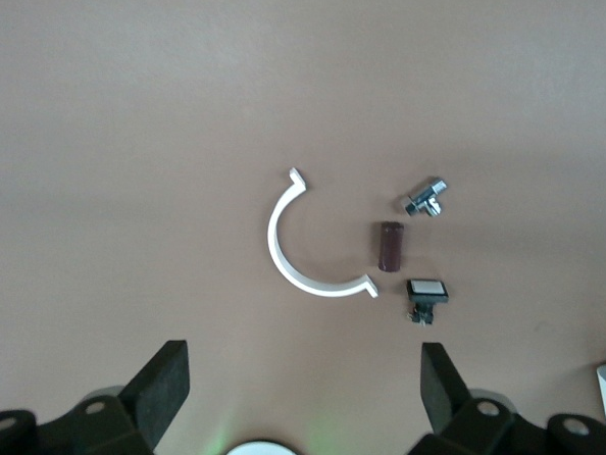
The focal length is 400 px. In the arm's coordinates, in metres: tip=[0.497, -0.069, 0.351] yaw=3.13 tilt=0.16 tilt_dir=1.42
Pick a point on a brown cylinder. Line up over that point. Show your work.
Brown cylinder: at (391, 230)
Where the gripper would land: (327, 194)
Offset right in the picture: about 0.079 m
Offset up in the picture: about -0.042 m
Picture right, in the arm's axes = (cos(yaw), sin(yaw)) = (cos(3.13), sin(3.13)) = (-1.000, 0.012)
Picture up, in the arm's axes = (-sin(yaw), cos(yaw)) = (-0.012, -1.000)
Move = offset right * picture right + offset up * picture up = 0.079 * (-1.000, 0.012) + (-0.042) * (-0.012, -1.000) = (-0.078, 0.043) m
Goal = tip + move = (0.497, -0.069) + (-0.078, 0.043) = (0.419, -0.026) m
Length of the move = sqrt((-0.078)^2 + 0.043^2) = 0.089 m
Already lined up (within 0.02 m)? 0.089 >= 0.02, so no
